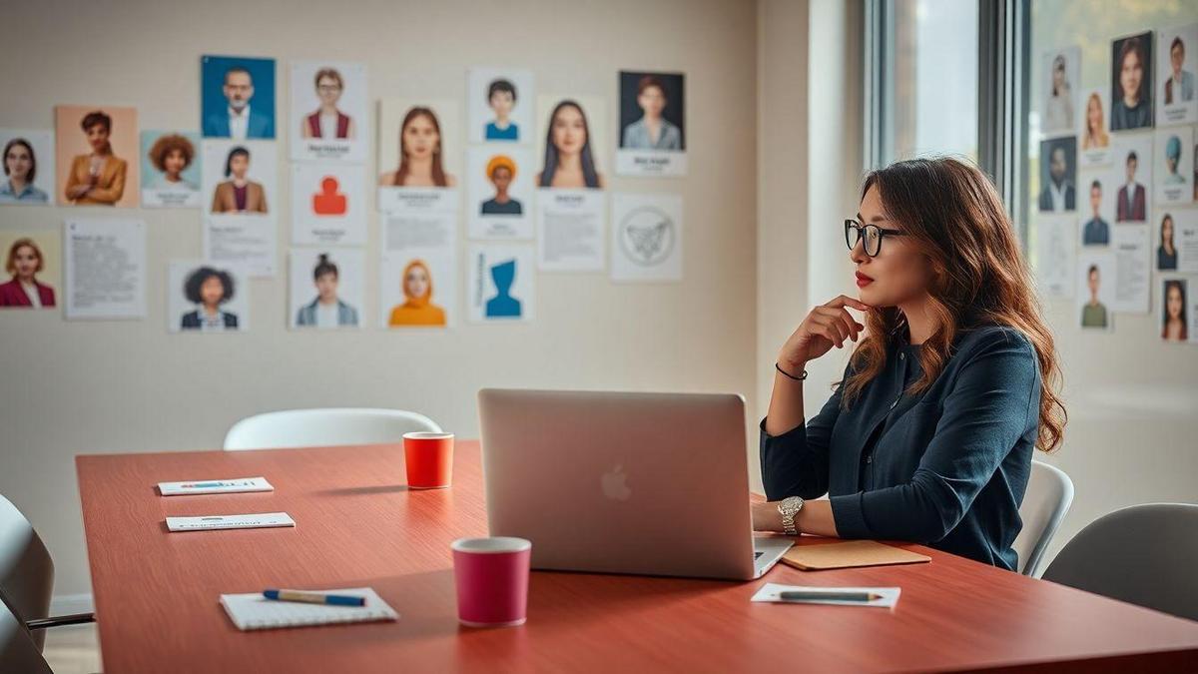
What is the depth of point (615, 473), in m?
1.557
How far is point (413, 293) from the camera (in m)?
4.340
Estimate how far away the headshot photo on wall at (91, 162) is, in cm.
400.4
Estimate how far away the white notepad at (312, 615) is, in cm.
135.1
